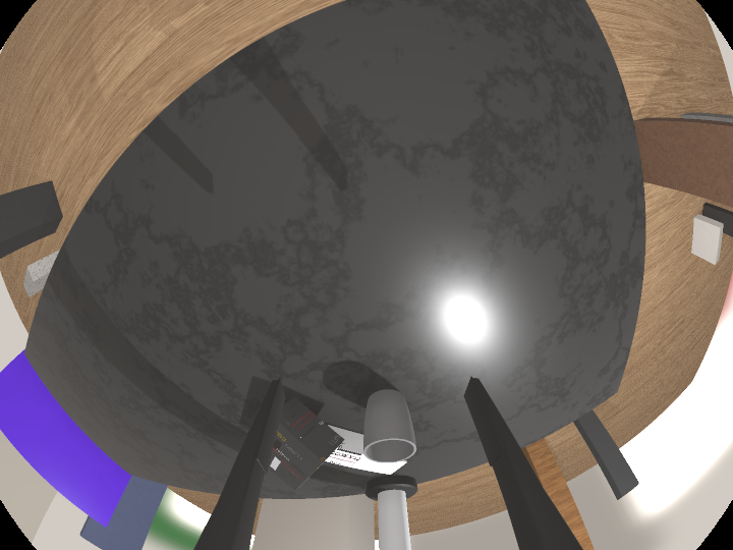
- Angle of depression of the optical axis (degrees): 67
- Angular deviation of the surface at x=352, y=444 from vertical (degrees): 0
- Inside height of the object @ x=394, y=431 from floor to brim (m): 0.062
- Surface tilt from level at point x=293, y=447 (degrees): 30
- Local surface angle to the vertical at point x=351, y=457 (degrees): 89
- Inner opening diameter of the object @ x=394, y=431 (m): 0.044
